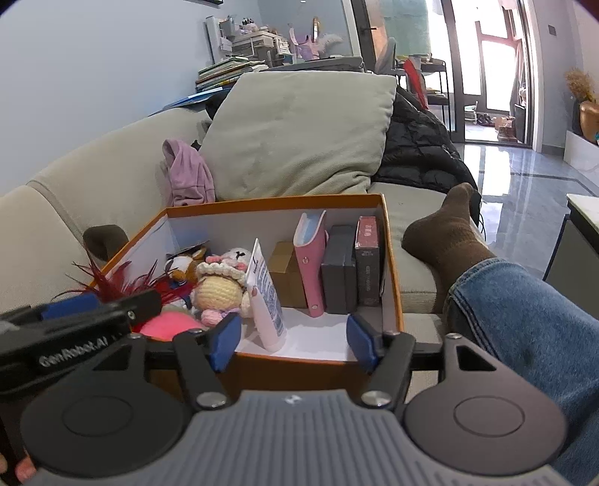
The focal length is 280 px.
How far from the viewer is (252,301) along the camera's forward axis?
0.252 meters

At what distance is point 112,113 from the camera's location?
0.662 meters

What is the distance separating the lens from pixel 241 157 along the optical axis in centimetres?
55.7

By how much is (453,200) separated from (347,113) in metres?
0.284

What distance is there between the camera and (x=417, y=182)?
549 mm

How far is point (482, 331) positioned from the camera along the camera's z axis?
19.8 centimetres

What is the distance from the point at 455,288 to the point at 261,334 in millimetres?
211

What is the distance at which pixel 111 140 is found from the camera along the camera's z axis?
1.709ft

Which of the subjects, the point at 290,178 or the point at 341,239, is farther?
the point at 290,178

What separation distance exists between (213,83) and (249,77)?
54.8cm

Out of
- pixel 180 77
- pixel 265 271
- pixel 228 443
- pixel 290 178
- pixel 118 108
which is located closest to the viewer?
pixel 228 443

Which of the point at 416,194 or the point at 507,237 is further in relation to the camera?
the point at 507,237

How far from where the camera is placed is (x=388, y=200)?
513 mm

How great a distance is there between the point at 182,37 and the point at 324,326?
1351 millimetres

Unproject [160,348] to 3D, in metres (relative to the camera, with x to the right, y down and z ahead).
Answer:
(-0.045, 0.031, 0.079)

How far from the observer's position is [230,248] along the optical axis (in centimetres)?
37.5

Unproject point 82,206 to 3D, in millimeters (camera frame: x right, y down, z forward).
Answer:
(-408, -87, 411)

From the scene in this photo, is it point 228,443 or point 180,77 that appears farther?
point 180,77

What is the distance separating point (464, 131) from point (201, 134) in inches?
88.63

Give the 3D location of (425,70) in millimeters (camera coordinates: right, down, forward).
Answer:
(929, -1321, 1553)

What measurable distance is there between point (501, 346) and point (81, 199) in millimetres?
650

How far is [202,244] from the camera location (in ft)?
1.210

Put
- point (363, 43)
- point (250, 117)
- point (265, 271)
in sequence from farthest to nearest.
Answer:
point (363, 43), point (250, 117), point (265, 271)
